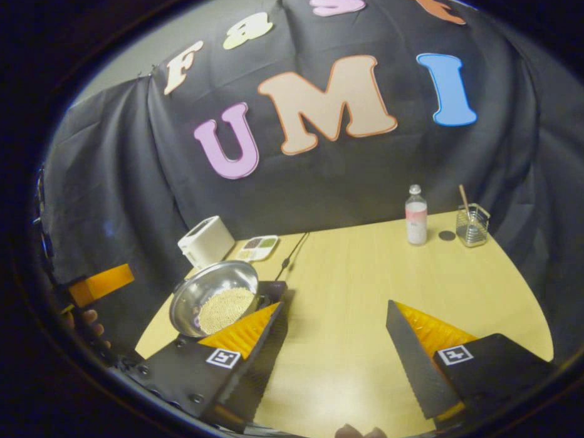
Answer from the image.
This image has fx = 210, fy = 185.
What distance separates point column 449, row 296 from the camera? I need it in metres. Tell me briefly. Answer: Point column 449, row 296 is at a depth of 0.288 metres.
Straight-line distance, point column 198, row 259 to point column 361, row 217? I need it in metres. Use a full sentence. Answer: The actual distance between point column 198, row 259 and point column 361, row 217 is close to 0.641 metres.
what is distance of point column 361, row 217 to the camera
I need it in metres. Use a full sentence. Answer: In this image, the depth of point column 361, row 217 is roughly 0.691 metres.
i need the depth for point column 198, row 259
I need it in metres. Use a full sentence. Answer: From where the picture was taken, point column 198, row 259 is about 0.699 metres away.
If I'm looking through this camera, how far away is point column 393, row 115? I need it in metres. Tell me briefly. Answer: Point column 393, row 115 sits 0.465 metres from the camera.
